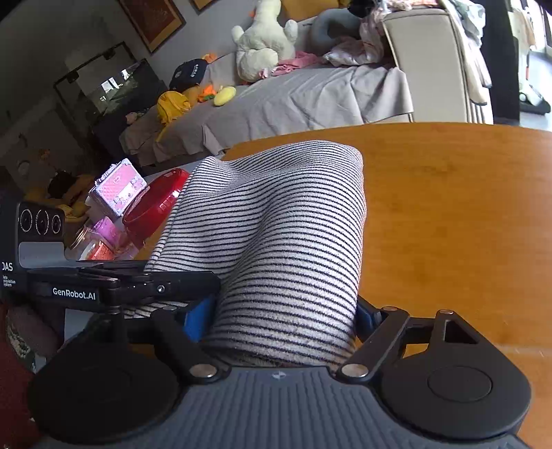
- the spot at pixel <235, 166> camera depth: 23.5 centimeters
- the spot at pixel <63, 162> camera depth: 224.6 centimeters
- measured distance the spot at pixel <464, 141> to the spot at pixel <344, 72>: 81.8 centimeters
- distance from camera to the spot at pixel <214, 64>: 169.4 centimeters
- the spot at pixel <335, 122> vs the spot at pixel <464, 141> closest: the spot at pixel <464, 141>
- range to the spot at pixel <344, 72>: 83.8 centimeters
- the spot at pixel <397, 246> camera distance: 17.9 centimeters
